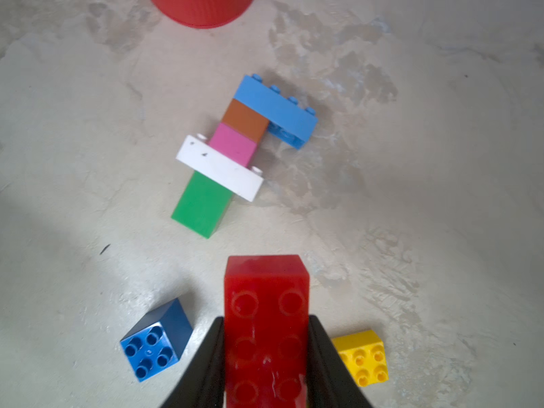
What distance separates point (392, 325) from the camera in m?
0.219

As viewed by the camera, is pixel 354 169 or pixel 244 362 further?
pixel 354 169

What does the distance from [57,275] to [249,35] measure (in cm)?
25.7

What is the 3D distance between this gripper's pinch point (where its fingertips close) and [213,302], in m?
0.127

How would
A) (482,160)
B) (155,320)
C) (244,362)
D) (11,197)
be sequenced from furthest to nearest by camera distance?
(482,160), (11,197), (155,320), (244,362)

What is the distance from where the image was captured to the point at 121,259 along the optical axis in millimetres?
198

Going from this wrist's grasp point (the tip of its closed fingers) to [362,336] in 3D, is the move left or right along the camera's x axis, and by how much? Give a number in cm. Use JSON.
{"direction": "right", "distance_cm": 8.3}

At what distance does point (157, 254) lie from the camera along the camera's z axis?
0.201m

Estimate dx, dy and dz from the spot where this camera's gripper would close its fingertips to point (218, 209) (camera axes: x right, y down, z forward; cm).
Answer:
(-3.9, -4.6, 7.9)

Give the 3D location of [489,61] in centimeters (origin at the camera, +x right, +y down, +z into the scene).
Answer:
(21.1, -12.9, 22.6)

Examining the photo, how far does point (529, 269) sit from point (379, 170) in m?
0.176

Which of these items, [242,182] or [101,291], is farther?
[101,291]

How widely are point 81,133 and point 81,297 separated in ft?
0.432

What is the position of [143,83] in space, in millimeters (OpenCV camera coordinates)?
(-112, -98, 197)

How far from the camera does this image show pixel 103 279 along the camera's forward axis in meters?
0.197

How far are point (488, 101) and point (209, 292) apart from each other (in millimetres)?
315

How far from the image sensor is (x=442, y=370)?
225 millimetres

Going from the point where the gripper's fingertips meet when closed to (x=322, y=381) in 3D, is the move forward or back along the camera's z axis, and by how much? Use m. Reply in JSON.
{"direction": "back", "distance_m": 0.028}

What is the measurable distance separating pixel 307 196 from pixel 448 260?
14.7 centimetres

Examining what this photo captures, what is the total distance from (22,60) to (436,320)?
42.8 centimetres

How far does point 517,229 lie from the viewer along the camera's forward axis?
0.229m

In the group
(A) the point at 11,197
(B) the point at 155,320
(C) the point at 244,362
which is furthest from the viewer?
(A) the point at 11,197

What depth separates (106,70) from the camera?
0.194 metres

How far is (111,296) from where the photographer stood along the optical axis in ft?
0.650

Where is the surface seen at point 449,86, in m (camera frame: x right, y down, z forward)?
(0.169, -0.105, 0.222)

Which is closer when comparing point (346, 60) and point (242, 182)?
point (242, 182)

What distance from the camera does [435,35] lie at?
0.220 meters
